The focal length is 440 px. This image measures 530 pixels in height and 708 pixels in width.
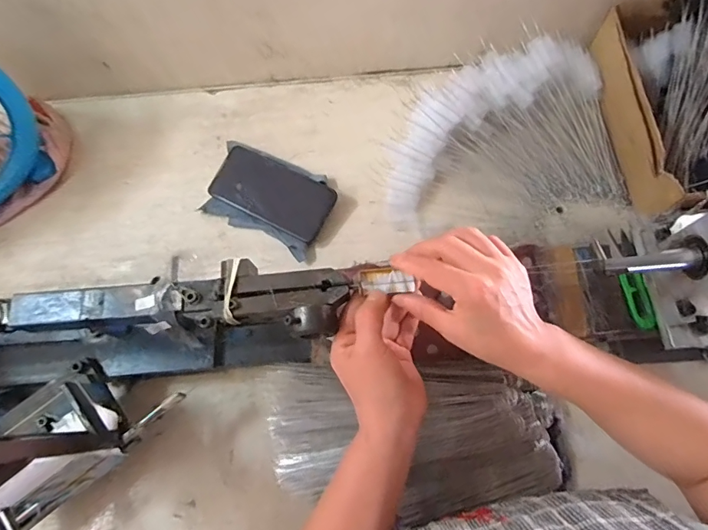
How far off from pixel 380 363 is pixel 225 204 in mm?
351

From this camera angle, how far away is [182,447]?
505 millimetres

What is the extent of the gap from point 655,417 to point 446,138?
379 millimetres

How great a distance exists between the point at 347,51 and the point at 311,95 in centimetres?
8.0

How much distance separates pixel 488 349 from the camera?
1.095 feet

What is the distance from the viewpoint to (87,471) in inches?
15.88

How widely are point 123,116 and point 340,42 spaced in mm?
331

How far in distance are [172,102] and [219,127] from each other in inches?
3.23

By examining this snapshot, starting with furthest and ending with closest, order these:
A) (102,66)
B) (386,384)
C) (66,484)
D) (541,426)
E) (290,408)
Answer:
(102,66), (290,408), (541,426), (66,484), (386,384)

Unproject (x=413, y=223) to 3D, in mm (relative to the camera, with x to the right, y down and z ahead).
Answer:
(77, -54, 562)

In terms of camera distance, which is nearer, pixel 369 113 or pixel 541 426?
pixel 541 426

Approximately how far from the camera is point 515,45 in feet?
1.922

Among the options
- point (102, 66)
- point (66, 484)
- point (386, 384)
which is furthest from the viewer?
point (102, 66)

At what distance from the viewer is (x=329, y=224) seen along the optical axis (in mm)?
578

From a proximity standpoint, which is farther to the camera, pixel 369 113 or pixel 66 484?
pixel 369 113

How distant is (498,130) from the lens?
568 mm

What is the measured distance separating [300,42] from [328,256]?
0.299m

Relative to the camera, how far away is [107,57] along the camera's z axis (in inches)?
24.07

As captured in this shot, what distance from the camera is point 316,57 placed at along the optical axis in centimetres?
62.5

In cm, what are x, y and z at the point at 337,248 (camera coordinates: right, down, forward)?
(-2.0, -2.1, 56.5)

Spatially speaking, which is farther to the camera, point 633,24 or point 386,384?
point 633,24

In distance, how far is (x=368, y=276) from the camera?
38.6 centimetres

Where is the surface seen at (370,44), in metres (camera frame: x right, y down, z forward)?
(0.024, -0.303, 0.602)
